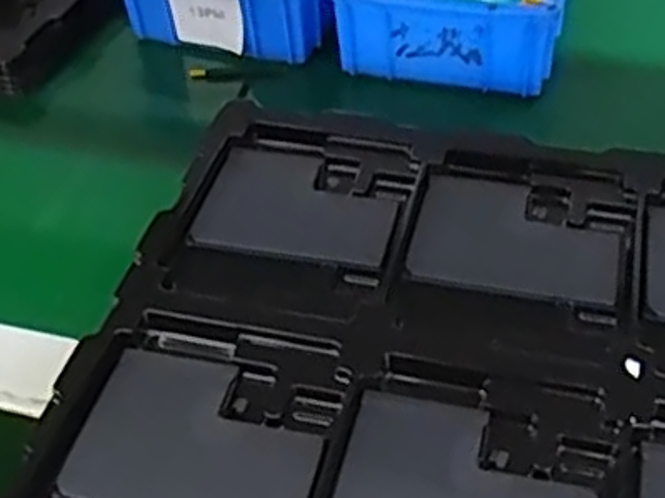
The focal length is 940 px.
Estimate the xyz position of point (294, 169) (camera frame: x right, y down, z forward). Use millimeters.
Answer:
(-19, -39, 460)

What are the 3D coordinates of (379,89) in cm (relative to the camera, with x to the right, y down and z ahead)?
(2.9, -9.9, 57.7)

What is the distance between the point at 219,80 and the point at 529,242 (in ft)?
0.839

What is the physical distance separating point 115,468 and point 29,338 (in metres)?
0.130

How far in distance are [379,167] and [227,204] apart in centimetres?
7.5

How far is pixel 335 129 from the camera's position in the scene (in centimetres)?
47.5

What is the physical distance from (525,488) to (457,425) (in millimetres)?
35

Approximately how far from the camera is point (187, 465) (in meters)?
0.340

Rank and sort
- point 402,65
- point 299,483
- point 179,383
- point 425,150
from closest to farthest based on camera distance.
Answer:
1. point 299,483
2. point 179,383
3. point 425,150
4. point 402,65

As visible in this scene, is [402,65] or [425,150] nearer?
[425,150]

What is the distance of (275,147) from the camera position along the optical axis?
0.473 meters

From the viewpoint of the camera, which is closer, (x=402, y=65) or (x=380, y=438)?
(x=380, y=438)

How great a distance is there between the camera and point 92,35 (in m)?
0.637

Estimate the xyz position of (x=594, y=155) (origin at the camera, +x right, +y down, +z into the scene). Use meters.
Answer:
(0.126, -0.045, 0.445)

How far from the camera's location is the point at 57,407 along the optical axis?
358 mm

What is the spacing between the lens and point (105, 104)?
24.35 inches

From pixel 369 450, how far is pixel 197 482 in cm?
6.2

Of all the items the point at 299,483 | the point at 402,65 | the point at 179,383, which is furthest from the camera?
the point at 402,65

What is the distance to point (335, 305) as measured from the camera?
1.278 ft

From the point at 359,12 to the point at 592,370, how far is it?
0.919 feet

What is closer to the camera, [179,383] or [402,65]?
[179,383]

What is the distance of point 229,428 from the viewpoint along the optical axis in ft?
1.155

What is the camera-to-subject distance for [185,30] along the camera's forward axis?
603 millimetres
